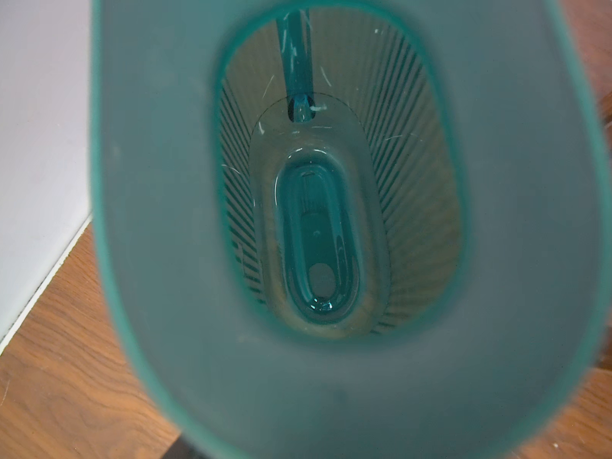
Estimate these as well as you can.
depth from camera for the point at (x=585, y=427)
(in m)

0.196 m

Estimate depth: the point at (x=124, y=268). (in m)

0.043 m

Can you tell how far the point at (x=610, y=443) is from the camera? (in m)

0.191 m

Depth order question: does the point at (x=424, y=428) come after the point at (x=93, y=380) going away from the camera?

no

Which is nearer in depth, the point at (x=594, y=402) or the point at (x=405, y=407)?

the point at (x=405, y=407)

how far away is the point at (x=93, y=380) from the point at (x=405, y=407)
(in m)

0.262 m

